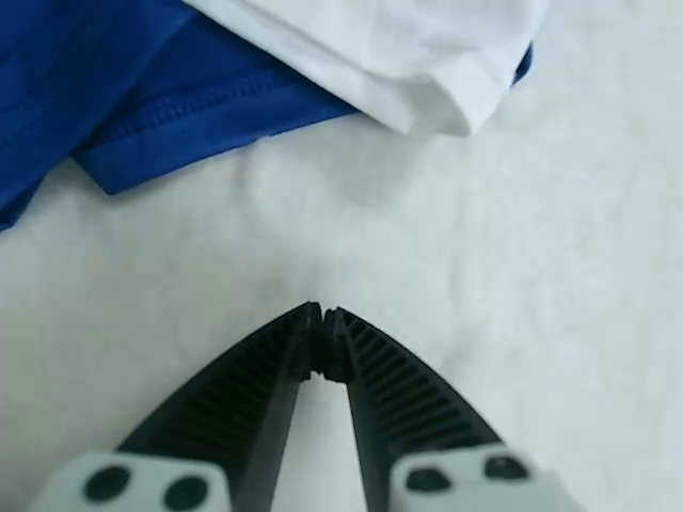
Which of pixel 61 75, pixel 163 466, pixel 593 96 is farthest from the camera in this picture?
pixel 593 96

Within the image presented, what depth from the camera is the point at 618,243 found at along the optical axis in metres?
0.163

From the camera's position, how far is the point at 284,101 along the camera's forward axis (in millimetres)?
154

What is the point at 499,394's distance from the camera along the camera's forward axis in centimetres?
15.7

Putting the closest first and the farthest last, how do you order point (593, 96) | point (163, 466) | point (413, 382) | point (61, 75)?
point (163, 466), point (413, 382), point (61, 75), point (593, 96)

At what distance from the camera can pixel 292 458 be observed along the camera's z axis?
149 mm

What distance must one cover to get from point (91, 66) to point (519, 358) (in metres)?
0.159

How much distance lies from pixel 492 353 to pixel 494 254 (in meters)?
0.033

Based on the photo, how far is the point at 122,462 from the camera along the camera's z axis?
74 mm

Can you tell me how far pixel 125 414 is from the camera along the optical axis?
0.473ft

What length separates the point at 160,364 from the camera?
5.76 inches

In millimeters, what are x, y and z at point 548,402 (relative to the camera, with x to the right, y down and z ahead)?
(63, 47, 157)

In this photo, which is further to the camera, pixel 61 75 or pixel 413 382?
pixel 61 75

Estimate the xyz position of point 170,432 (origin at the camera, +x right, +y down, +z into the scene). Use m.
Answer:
(-0.032, 0.031, 0.084)

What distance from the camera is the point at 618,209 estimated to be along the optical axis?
165 mm

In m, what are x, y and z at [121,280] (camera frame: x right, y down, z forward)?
(-0.071, 0.007, 0.148)

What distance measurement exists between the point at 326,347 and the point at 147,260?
0.066 metres

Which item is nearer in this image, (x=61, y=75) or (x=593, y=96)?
(x=61, y=75)

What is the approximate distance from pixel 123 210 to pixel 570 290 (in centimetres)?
14.6

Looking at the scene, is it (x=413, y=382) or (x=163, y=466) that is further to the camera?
(x=413, y=382)

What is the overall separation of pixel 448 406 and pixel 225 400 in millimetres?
43

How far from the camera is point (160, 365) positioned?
146mm

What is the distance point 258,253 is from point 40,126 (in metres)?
0.072
